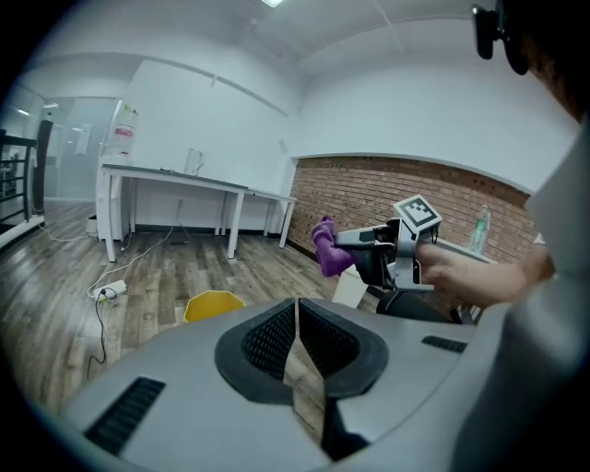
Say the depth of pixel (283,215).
2.38 m
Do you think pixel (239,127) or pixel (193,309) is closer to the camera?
pixel (193,309)
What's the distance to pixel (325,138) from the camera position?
1.65 m
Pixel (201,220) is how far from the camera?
1.67 m
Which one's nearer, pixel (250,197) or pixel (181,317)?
pixel (181,317)
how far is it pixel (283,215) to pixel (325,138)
1.37 m
